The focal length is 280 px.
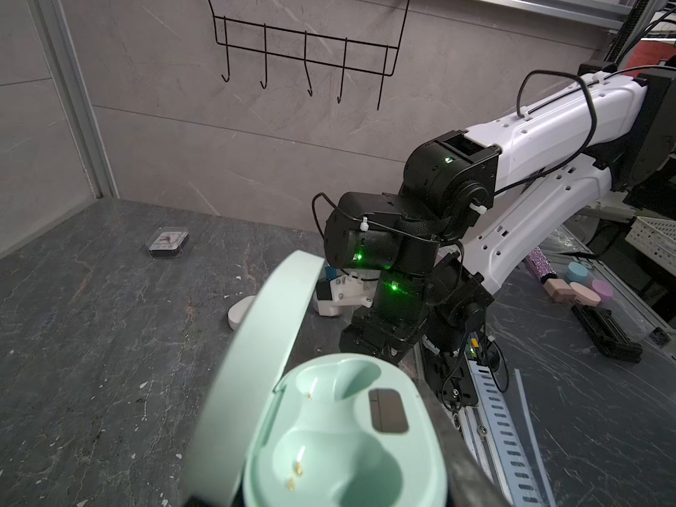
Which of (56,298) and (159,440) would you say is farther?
(56,298)

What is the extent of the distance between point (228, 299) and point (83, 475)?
0.247 metres

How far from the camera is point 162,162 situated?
68.9 centimetres

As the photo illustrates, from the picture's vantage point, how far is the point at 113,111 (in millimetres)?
629

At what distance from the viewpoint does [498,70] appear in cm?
52.0

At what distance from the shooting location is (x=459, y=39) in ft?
1.630

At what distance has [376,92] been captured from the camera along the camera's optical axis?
559 millimetres

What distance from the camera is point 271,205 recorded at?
72.9 centimetres

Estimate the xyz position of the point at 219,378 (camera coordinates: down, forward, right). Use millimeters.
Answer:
(24, 62, -25)

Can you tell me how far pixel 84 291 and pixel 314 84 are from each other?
527 millimetres

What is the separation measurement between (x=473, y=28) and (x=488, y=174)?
405mm

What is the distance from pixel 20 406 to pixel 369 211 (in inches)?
17.49

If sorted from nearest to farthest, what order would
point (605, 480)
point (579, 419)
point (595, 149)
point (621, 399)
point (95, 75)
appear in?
1. point (595, 149)
2. point (605, 480)
3. point (579, 419)
4. point (621, 399)
5. point (95, 75)

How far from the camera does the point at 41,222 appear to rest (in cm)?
59.3

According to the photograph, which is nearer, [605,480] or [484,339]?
[605,480]

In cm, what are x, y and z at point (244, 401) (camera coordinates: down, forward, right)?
(2.8, 6.1, -1.9)

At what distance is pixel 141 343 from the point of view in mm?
419

